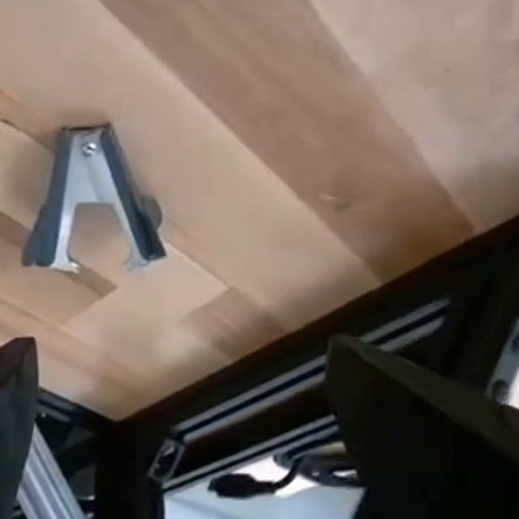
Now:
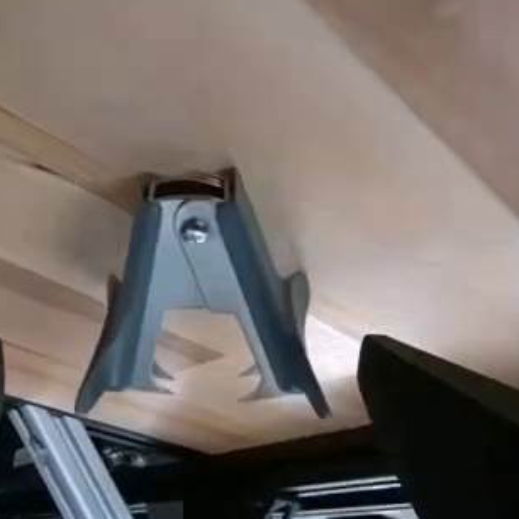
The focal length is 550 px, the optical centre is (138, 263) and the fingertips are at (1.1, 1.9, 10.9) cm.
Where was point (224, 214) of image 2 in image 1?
[105, 140]
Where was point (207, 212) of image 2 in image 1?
[96, 140]
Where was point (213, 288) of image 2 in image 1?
[101, 190]
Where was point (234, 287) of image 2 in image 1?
[114, 193]
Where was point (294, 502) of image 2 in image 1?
[179, 441]
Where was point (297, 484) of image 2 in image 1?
[178, 424]
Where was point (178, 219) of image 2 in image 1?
[81, 144]
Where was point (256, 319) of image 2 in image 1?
[128, 216]
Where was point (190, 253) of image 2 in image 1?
[88, 166]
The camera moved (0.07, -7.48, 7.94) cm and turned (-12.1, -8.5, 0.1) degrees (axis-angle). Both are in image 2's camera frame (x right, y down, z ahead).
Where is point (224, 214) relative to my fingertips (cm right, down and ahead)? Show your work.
Same point in image 1: (105, 140)
Lens distortion: small
Corrected for the turn = (105, 140) rotated by (12.1, 8.5, -0.1) degrees = (187, 9)
Disparity in y = 9 - 214 = -205 px
Pixels from centre = 9 - 263 = -254 px
Depth = (focal length · move down - pixels from centre · move ahead) / disparity = (550 · (-7.48) - (-254) · 7.94) / (-205) = (-4114 - (-2016.76)) / (-205) = -2097.24 / (-205) = 10.2 cm
Right of the camera = (x - centre x) · depth / focal length = (224 - 138) · 10.2 / 550 = 1.6 cm
Down from the camera = (y - centre y) · depth / focal length = (214 - 263) · 10.2 / 550 = -0.9 cm
Offset = (right, down, depth) - fingertips = (1.6, -0.9, 10.2) - (1.1, 1.9, 10.9) = (0.5, -2.8, -0.7) cm
Between the fingers? no
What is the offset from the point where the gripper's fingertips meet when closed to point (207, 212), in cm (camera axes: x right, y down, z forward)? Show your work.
Same point in image 1: (96, 140)
Lens distortion: small
Corrected for the turn = (96, 140) rotated by (12.1, 8.5, -0.1) degrees = (178, 10)
Disparity in y = 10 - 212 = -202 px
Pixels from centre = 10 - 263 = -253 px
Depth = (focal length · move down - pixels from centre · move ahead) / disparity = (550 · (-7.48) - (-253) · 7.94) / (-202) = (-4114 - (-2008.82)) / (-202) = -2105.18 / (-202) = 10.4 cm
Right of the camera = (x - centre x) · depth / focal length = (207 - 138) · 10.4 / 550 = 1.3 cm
Down from the camera = (y - centre y) · depth / focal length = (212 - 263) · 10.4 / 550 = -1.0 cm
Offset = (right, down, depth) - fingertips = (1.3, -1.0, 10.4) - (1.1, 1.9, 10.9) = (0.2, -2.9, -0.5) cm
Between the fingers? no
